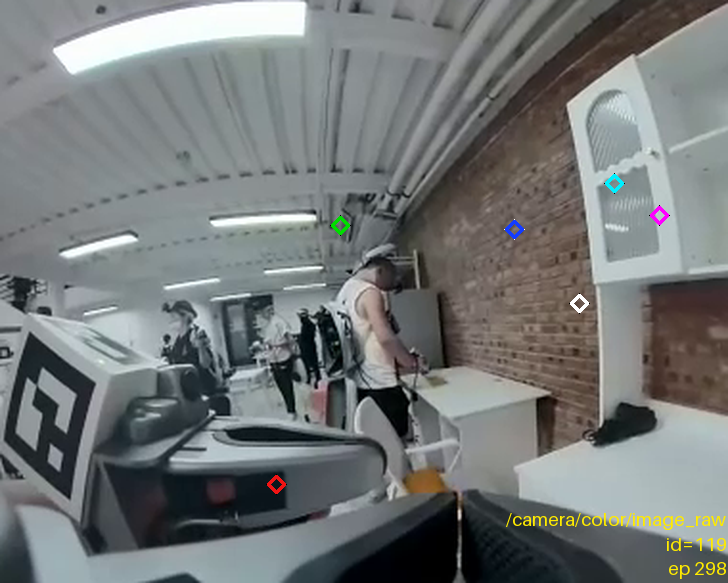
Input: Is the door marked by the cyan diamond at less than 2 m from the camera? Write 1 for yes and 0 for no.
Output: 1
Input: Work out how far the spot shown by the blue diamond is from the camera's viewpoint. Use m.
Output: About 1.608 m.
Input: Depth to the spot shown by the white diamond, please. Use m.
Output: About 1.098 m.
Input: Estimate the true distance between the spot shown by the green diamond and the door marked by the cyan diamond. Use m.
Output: About 3.986 m.
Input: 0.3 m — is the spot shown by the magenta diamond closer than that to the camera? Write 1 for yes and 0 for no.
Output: 0
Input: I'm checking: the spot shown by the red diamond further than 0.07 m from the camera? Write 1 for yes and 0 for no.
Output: 1
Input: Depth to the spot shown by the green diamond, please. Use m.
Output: About 4.427 m.
